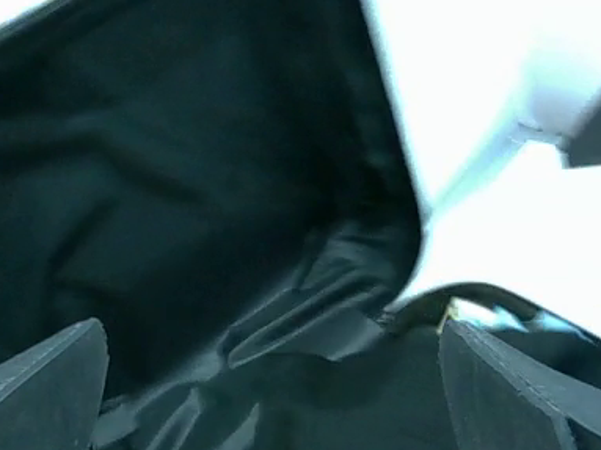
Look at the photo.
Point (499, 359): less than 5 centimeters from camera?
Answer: no
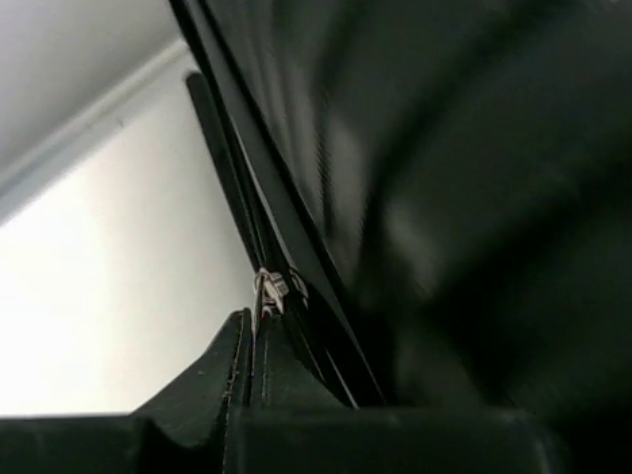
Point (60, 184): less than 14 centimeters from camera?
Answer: no
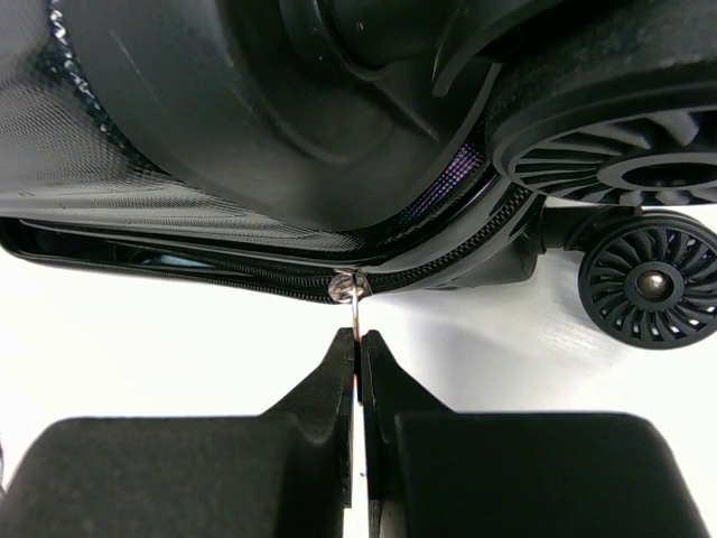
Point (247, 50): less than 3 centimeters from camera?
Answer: no
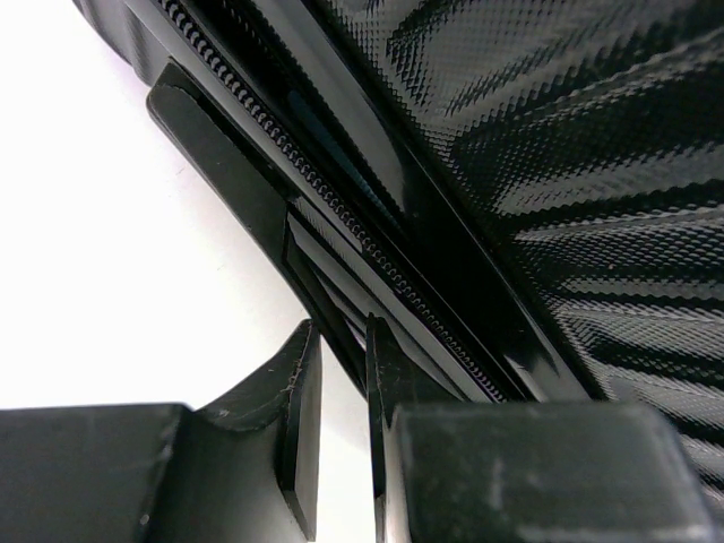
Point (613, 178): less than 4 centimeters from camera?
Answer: no
